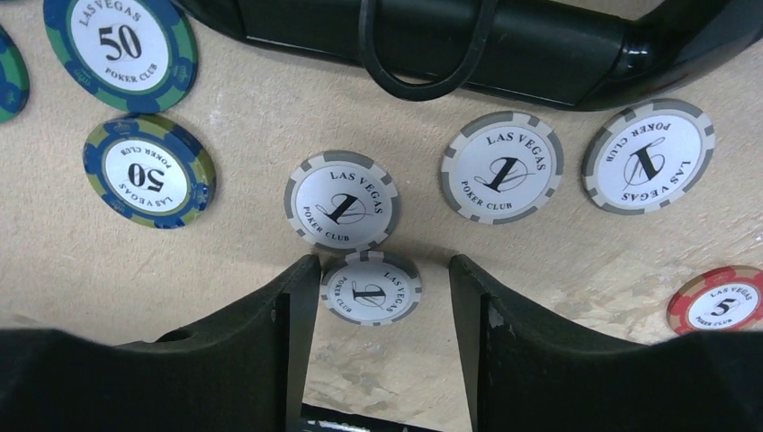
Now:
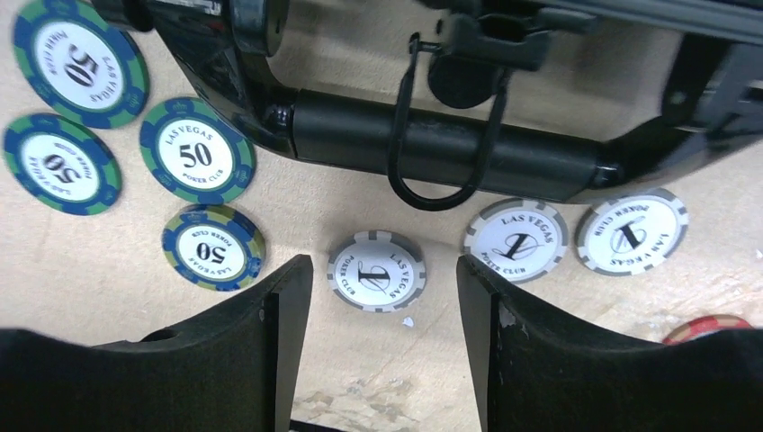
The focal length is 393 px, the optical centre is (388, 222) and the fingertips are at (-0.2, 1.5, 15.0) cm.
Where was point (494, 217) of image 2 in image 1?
[478, 135]
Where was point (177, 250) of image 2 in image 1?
[104, 173]
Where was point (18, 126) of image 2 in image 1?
out of view
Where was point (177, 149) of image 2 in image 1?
[96, 34]
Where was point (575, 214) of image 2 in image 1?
[584, 135]
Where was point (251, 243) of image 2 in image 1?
[195, 164]
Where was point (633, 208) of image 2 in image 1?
[653, 126]
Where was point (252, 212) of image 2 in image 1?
[197, 127]
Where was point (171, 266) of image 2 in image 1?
[99, 197]
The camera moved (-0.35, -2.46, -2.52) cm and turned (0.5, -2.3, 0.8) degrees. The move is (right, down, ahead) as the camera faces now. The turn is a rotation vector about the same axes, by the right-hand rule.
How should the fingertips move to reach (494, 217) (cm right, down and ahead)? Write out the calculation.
Same point in image 1: (478, 135)
Lens distortion: small
Corrected for the turn = (478, 135) rotated by (-0.5, 2.3, -0.8) degrees = (493, 136)
Disparity in y = 136 − 217 = -81 px
Pixels from centre = 136 − 222 = -86 px
Depth = (focal length × move down − pixels from centre × move ahead) ÷ disparity = (393 × (-2.46) − (-86) × (-2.52)) ÷ (-81) = (-966.78 − 216.72) ÷ (-81) = -1183.5 ÷ (-81) = 14.6 cm
Right of the camera = (x − centre x) × depth ÷ focal length = (494 − 388) × 14.6 ÷ 393 = 3.9 cm
Down from the camera = (y − centre y) × depth ÷ focal length = (217 − 222) × 14.6 ÷ 393 = -0.2 cm
From the fingertips = (right, down, depth) − fingertips = (3.9, -0.2, 14.6) − (-0.2, 1.5, 15.0) = (4.1, -1.7, -0.4) cm
Between the fingers? maybe
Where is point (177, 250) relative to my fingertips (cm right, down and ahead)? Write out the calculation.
Same point in image 1: (104, 173)
Lens distortion: small
Corrected for the turn = (104, 173) rotated by (-0.5, 2.3, -0.8) degrees = (127, 182)
Disparity in y = 182 − 250 = -68 px
Pixels from centre = 182 − 222 = -40 px
Depth = (focal length × move down − pixels from centre × move ahead) ÷ disparity = (393 × (-2.46) − (-40) × (-2.52)) ÷ (-68) = (-966.78 − 100.8) ÷ (-68) = -1067.58 ÷ (-68) = 15.7 cm
Right of the camera = (x − centre x) × depth ÷ focal length = (177 − 388) × 15.7 ÷ 393 = -8.4 cm
Down from the camera = (y − centre y) × depth ÷ focal length = (250 − 222) × 15.7 ÷ 393 = 1.1 cm
From the fingertips = (right, down, depth) − fingertips = (-8.4, 1.1, 15.7) − (-0.2, 1.5, 15.0) = (-8.2, -0.4, 0.7) cm
Between the fingers? no
